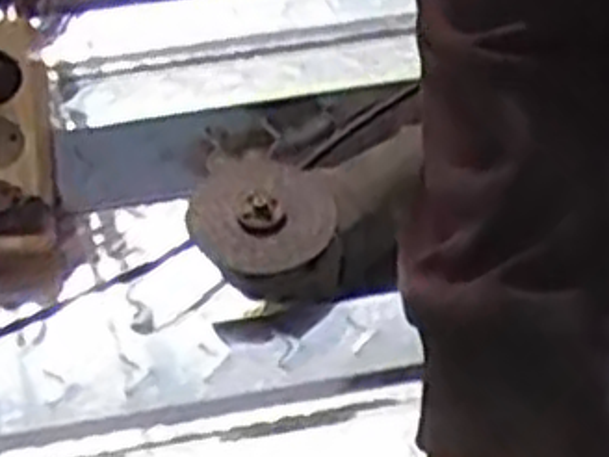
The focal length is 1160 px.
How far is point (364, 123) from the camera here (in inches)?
32.71

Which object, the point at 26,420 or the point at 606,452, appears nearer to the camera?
the point at 606,452

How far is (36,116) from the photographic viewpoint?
2.608ft

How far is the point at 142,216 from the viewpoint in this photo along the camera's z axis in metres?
0.82

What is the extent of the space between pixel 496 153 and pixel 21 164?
1.608ft

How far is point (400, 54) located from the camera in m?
0.86

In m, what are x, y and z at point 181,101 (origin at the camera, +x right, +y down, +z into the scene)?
(-0.089, -0.092, 0.845)

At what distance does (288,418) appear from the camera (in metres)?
0.66

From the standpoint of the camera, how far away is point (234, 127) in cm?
83.9

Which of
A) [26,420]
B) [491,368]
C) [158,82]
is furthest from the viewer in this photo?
[158,82]

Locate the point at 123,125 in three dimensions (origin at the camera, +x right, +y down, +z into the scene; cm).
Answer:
(-12.8, -7.3, 82.8)

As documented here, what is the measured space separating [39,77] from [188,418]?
0.27 m

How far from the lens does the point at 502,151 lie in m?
0.36

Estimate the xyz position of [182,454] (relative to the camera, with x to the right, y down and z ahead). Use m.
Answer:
(-0.067, 0.124, 0.645)

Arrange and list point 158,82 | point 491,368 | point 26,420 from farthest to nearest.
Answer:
point 158,82
point 26,420
point 491,368

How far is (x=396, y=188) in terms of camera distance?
73.9 centimetres

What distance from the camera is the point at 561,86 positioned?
36.3 centimetres

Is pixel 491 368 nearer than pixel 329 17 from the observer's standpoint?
Yes

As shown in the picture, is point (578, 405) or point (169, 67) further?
point (169, 67)

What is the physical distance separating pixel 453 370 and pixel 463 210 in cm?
5.1

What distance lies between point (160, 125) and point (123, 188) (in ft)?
0.18

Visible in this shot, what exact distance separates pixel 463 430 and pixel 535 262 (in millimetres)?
56

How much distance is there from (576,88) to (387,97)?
0.47 m
